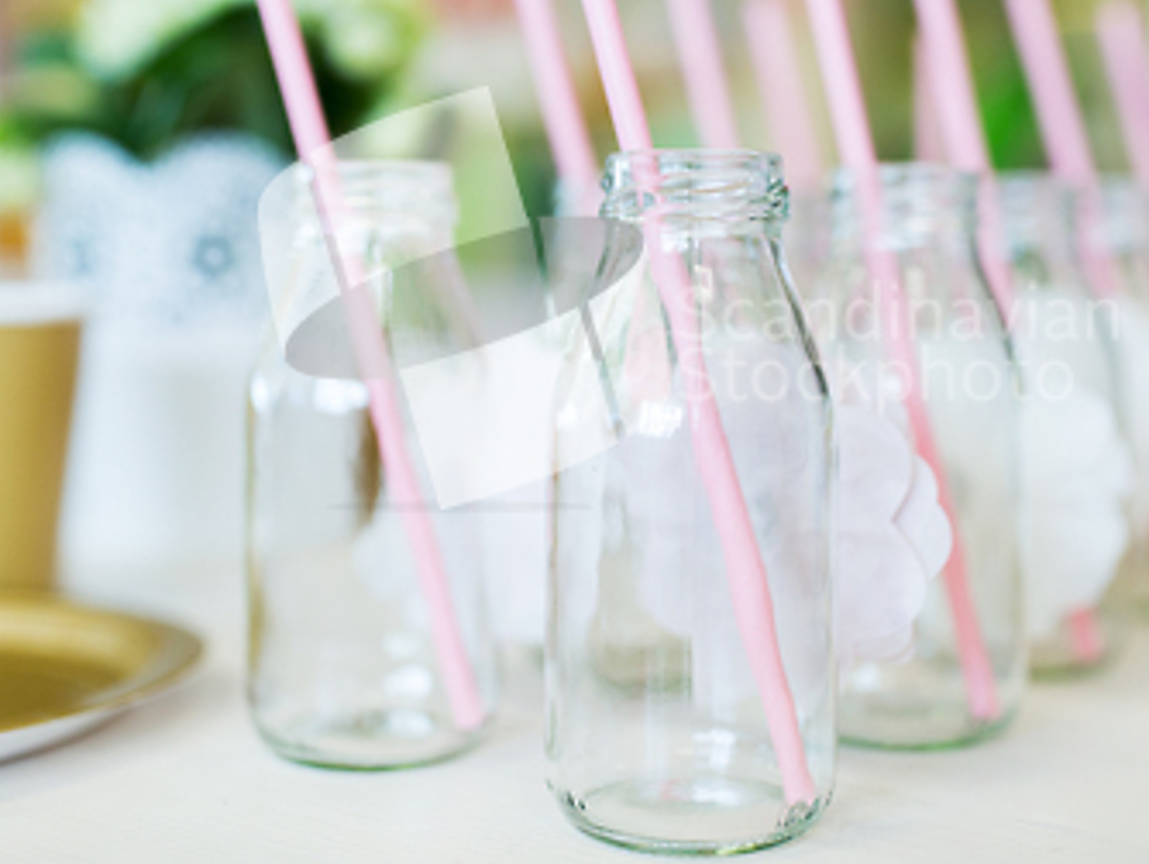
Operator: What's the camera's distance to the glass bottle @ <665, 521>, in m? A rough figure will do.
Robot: 0.49
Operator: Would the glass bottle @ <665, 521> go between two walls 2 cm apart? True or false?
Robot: false
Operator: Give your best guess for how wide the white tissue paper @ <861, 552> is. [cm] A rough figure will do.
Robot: 7
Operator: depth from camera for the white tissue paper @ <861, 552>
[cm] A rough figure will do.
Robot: 52
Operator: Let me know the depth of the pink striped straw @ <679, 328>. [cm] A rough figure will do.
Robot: 49
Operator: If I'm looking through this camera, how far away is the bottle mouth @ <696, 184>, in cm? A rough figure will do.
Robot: 49
